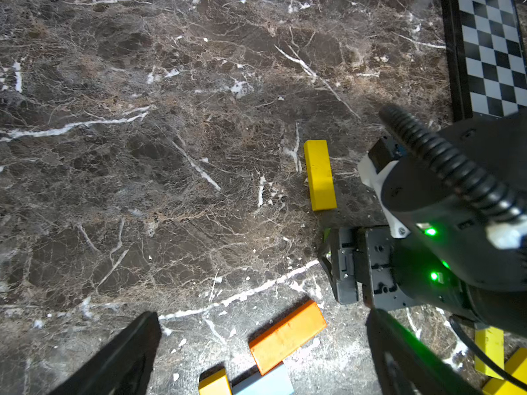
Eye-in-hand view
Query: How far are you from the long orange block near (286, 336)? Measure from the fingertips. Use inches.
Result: 7.3
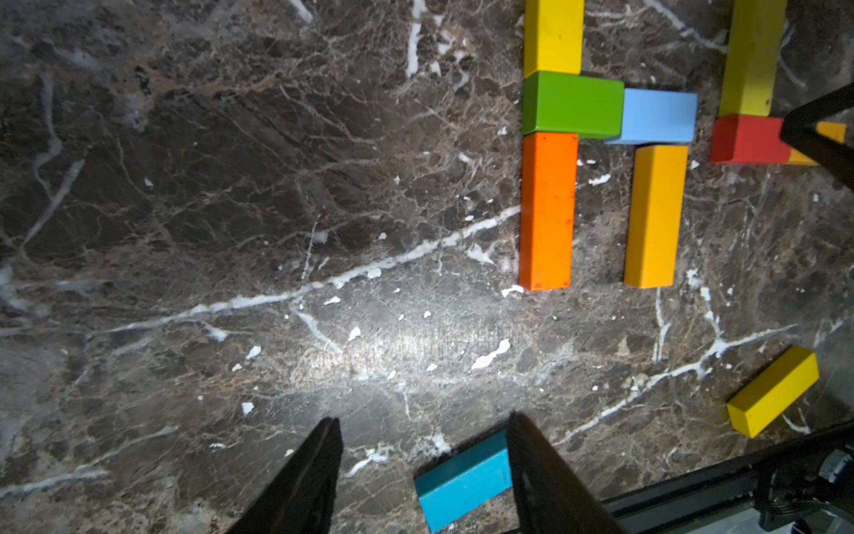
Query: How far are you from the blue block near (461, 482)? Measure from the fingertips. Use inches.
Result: 5.2
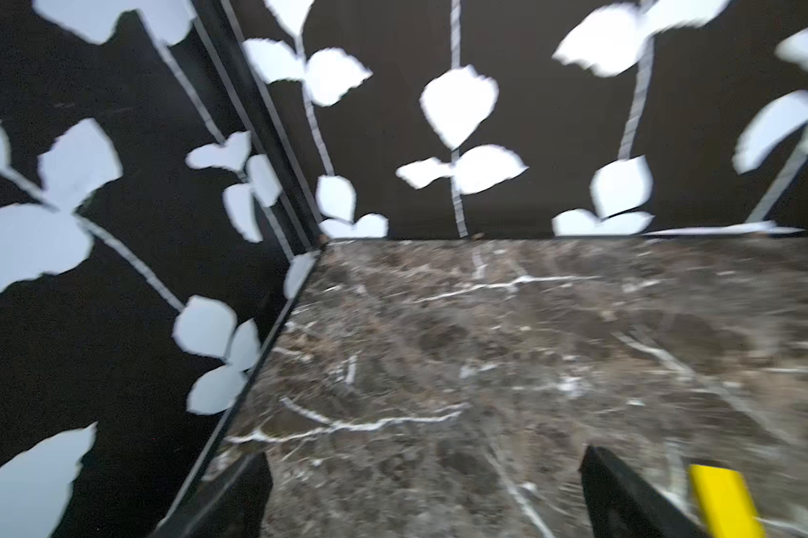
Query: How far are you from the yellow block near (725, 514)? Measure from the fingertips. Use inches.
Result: 12.4
